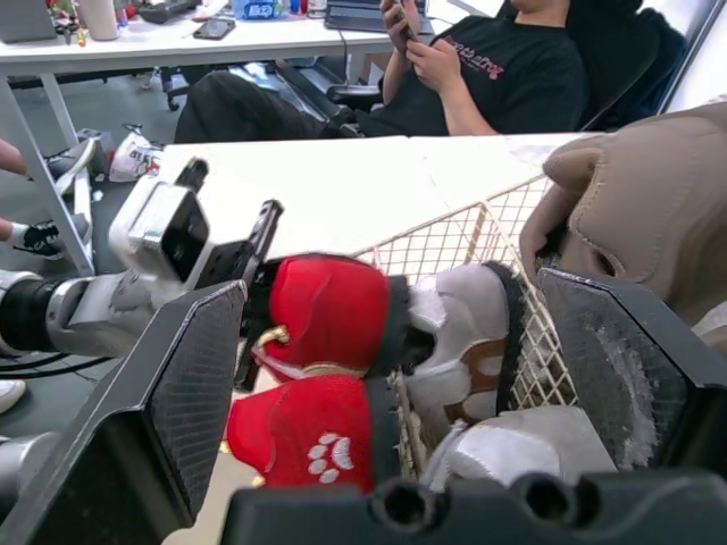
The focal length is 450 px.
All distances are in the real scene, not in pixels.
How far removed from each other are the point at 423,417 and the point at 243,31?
127.2 cm

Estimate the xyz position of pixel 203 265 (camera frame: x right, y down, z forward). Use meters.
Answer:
(-0.091, -0.004, 0.255)

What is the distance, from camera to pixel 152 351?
0.221 ft

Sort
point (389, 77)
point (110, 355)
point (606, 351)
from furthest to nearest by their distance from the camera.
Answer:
point (389, 77)
point (110, 355)
point (606, 351)

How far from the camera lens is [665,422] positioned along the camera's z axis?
0.063m

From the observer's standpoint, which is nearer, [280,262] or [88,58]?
[280,262]

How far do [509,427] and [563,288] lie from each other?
79 millimetres

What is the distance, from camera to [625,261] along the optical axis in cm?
14.6

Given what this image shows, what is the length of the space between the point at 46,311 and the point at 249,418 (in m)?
0.228

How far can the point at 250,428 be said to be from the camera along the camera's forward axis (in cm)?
17.2

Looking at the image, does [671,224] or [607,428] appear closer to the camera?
[607,428]

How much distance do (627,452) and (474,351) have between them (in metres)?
0.159

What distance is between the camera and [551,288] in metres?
0.099

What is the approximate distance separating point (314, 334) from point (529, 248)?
4.40 inches

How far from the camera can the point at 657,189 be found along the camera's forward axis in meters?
0.137

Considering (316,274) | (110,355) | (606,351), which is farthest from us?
(110,355)

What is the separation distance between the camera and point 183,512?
0.224 feet

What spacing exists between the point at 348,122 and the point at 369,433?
3.482 ft

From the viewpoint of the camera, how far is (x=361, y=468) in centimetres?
16.7

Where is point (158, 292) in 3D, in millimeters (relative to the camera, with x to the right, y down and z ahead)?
(-119, 12, 259)

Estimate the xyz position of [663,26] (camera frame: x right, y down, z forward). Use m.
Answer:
(0.573, -0.467, 0.835)

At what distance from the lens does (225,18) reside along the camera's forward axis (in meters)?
1.245

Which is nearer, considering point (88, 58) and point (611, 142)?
point (611, 142)
